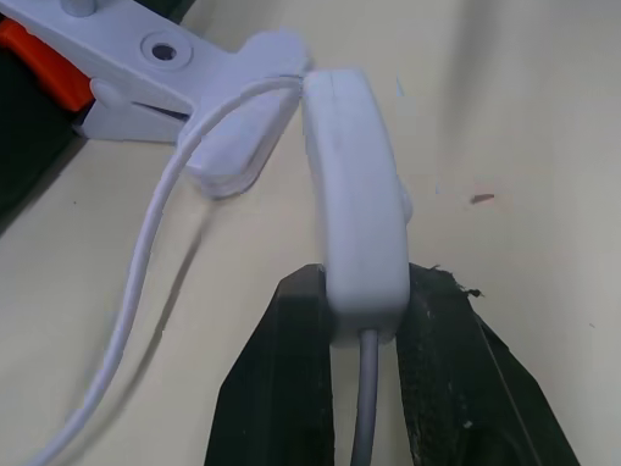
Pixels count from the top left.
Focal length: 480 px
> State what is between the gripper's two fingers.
A slim white plastic piece with a cord at each end is between the fingers.
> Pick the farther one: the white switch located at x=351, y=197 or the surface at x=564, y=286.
The surface at x=564, y=286.
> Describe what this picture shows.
Two dark gripper fingers hold a slim white plastic piece with a cord at each end, above a pale surface with a white clamp-like object and something black and red-orange at the upper left.
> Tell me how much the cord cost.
I can't tell what the cord cost from a photo.
